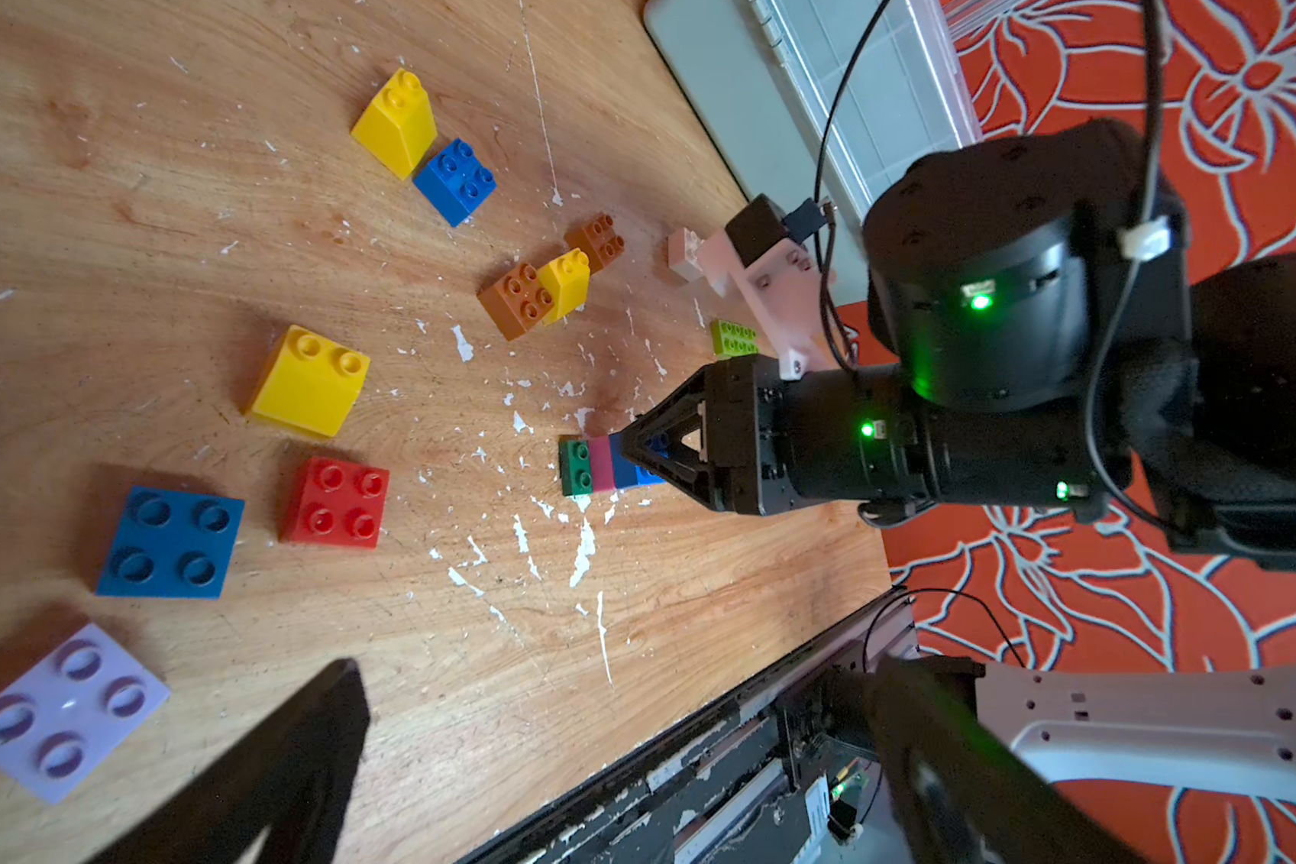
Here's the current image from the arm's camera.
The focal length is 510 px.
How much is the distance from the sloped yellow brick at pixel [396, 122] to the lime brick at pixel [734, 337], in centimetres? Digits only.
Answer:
33.3
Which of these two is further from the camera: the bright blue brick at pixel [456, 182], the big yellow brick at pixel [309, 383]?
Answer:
bright blue brick
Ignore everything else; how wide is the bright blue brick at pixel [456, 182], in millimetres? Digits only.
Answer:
36
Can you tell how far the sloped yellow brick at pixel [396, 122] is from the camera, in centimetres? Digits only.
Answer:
25.2
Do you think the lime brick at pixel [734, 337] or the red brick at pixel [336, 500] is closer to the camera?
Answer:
red brick
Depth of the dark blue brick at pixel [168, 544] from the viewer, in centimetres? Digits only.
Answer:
16.7
